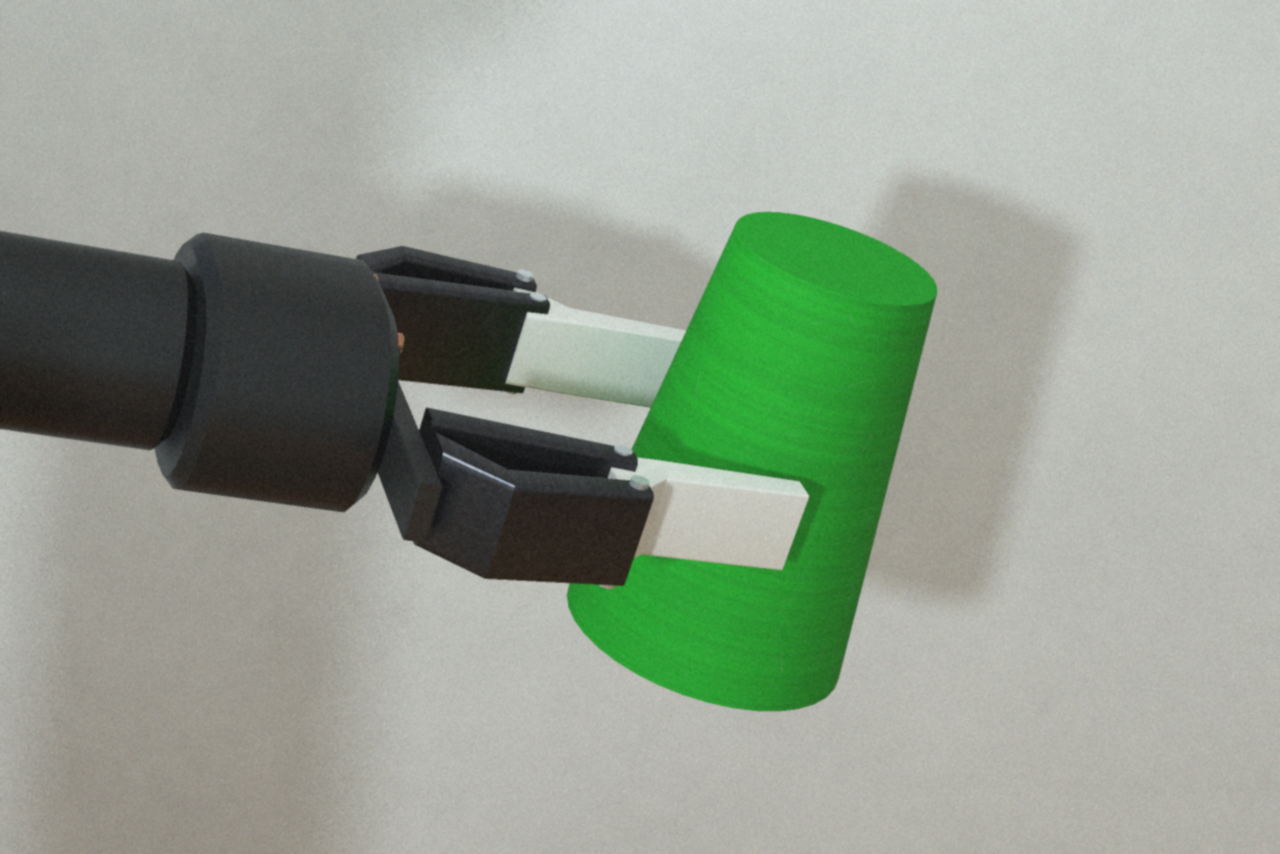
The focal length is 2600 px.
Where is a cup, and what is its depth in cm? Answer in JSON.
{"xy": [786, 407], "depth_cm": 64.2}
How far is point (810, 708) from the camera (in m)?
0.957
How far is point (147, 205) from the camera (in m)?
0.876
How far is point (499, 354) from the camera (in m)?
0.690
